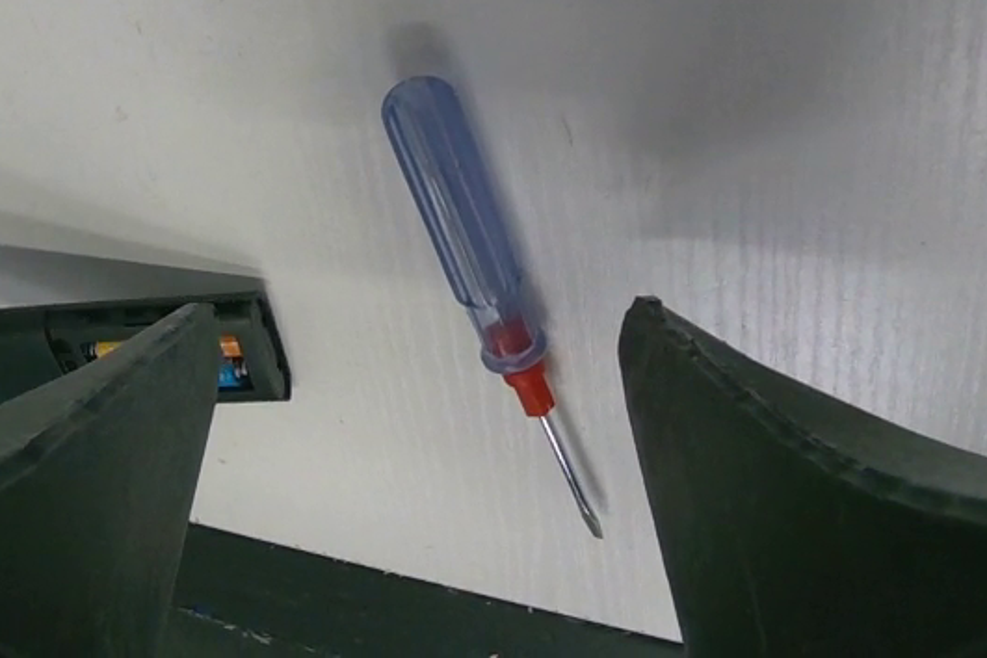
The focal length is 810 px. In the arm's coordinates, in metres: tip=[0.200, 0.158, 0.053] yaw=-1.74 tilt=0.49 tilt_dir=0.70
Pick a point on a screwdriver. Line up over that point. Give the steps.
Screwdriver: at (434, 147)
Going straight down, the gripper lands at: (472, 233)
Offset right in the picture ≈ -0.009 m
Offset up in the picture ≈ 0.020 m
Picture right, in the arm's axes = (cos(yaw), sin(yaw)) = (cos(-1.74), sin(-1.74)) = (-0.168, -0.986)
Picture up, in the arm's axes = (-sin(yaw), cos(yaw)) = (0.986, -0.168)
Move = offset right * picture right + offset up * picture up = -0.009 * (-0.168, -0.986) + 0.020 * (0.986, -0.168) = (0.021, 0.006) m
Goal = tip + move = (0.200, 0.158) + (0.021, 0.006) = (0.221, 0.164) m
Distance to move = sqrt(0.021^2 + 0.006^2) = 0.022 m
Lined up already (within 0.02 m)? 0.022 >= 0.02, so no
